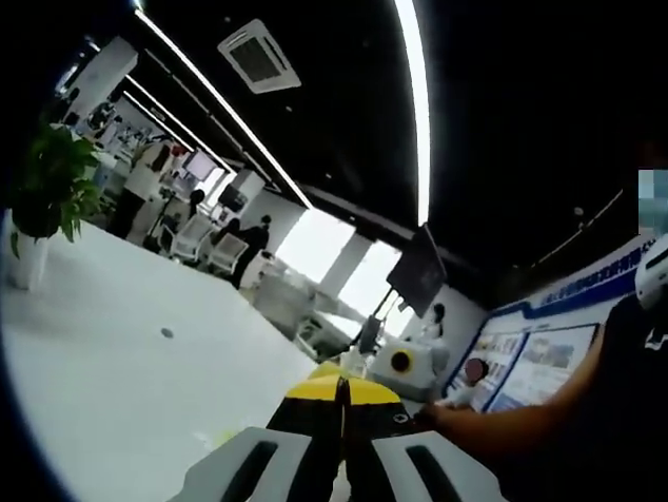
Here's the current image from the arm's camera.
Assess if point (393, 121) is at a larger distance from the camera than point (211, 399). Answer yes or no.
Yes

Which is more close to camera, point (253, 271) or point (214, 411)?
point (214, 411)

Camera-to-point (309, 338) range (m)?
2.36

